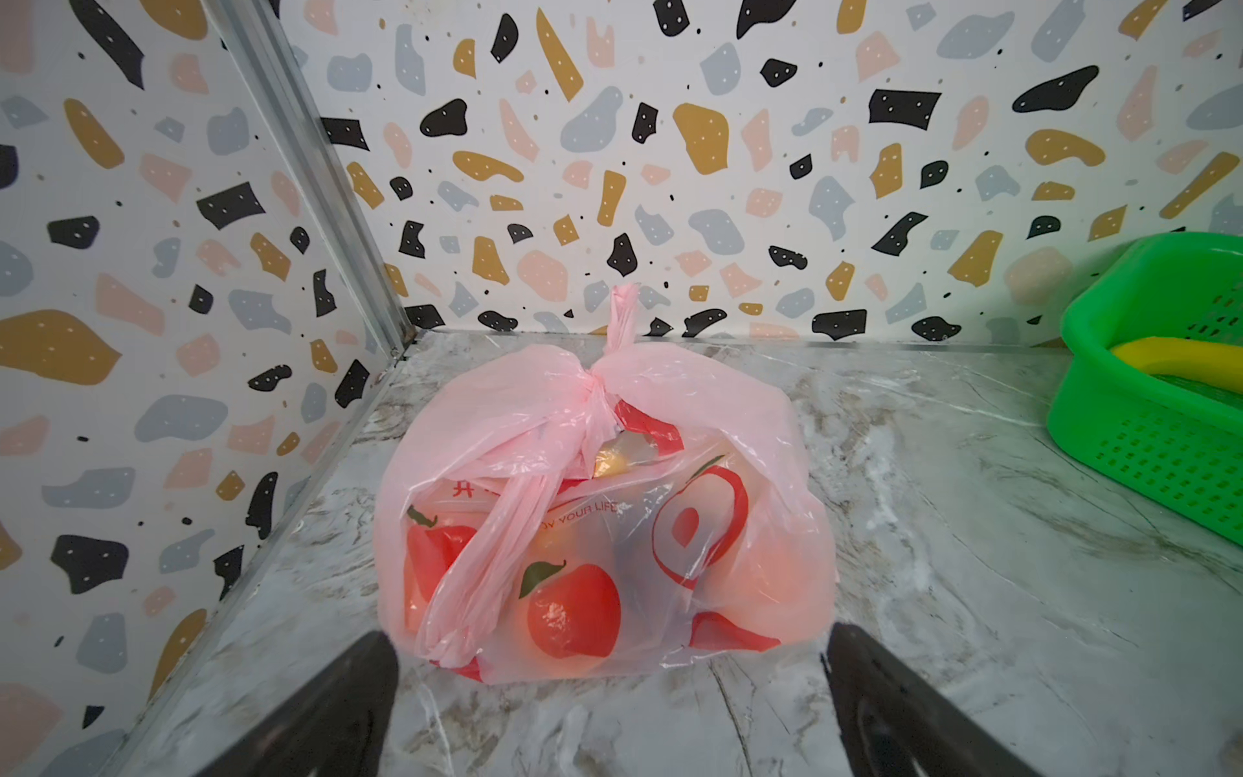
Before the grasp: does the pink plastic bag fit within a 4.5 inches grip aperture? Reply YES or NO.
NO

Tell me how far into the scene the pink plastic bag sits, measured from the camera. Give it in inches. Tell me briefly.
Looks like 8.7 inches.

